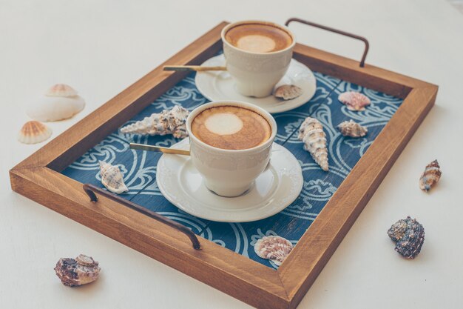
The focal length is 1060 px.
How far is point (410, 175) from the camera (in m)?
1.157
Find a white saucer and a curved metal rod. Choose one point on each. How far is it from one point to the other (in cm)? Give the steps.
White saucer: at (237, 207), depth ≈ 105.5 cm
Curved metal rod: at (143, 210), depth ≈ 98.1 cm
Gap in the image plane ≈ 8.8 cm
Depth gap = 105.5 - 98.1 = 7.4 cm
Total distance = √(gap in the image plane² + depth gap²) = √(8.8² + 7.4²) = 11.5 cm
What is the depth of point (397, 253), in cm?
105.0
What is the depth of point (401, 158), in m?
1.184
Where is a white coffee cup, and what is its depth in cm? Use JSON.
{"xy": [230, 161], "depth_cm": 102.3}
